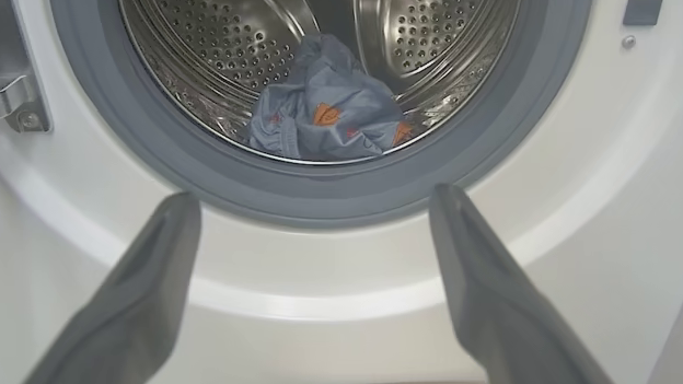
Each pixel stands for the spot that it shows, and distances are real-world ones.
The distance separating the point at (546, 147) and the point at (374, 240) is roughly 15.3 cm.
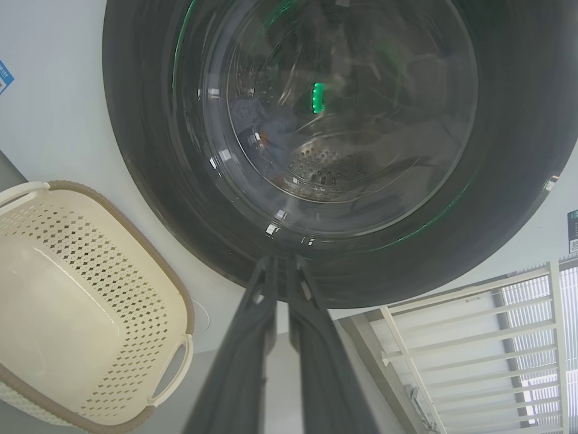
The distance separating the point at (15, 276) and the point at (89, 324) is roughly 12.3 cm.
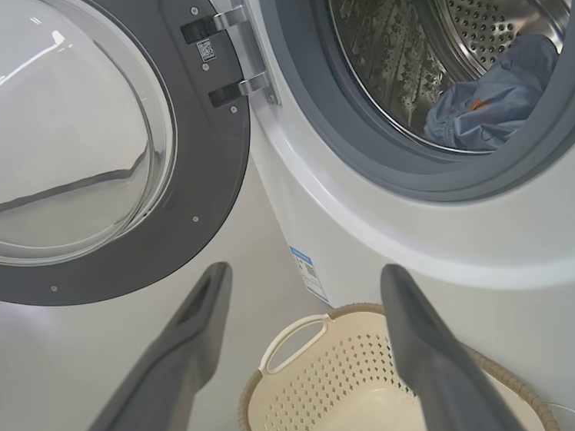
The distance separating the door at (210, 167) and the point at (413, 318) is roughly 45.0 cm.
